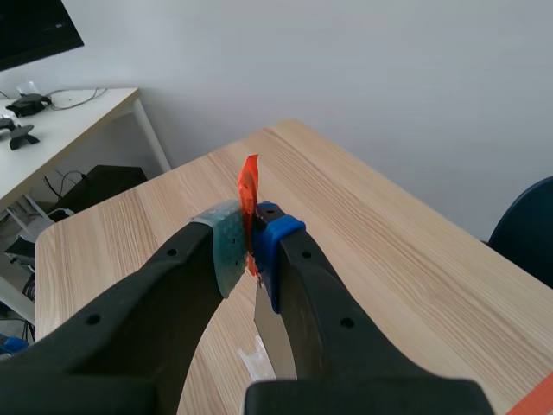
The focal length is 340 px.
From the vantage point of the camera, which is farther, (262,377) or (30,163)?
(30,163)

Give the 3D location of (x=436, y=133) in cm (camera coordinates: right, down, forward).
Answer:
(44.4, -20.7, 96.6)

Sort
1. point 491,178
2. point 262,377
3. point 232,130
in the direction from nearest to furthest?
point 262,377 → point 491,178 → point 232,130

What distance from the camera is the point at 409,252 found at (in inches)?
19.23

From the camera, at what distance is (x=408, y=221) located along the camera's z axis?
53.1 centimetres

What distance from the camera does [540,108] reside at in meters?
0.832

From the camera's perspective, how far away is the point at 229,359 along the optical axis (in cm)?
41.6

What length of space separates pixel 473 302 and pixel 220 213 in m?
0.418

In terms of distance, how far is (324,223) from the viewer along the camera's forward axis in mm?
556

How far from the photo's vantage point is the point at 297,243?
97 millimetres

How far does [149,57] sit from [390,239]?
3.149 feet

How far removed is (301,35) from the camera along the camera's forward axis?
2.910 ft

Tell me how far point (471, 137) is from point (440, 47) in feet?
0.911

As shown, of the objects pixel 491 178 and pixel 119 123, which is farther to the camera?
pixel 119 123

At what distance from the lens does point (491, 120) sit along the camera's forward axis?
0.893 m

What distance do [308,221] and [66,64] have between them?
1.123 metres

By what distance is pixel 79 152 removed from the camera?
1.363 m

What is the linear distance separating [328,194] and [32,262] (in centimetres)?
101.4

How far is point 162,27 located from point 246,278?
2.800ft

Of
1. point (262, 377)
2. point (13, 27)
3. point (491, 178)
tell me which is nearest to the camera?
point (262, 377)

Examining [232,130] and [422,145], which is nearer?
[422,145]

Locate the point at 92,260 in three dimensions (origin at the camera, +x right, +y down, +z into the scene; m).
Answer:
(-0.327, 0.095, 0.577)

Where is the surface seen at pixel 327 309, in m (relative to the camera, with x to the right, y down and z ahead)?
(0.009, 0.021, 0.069)
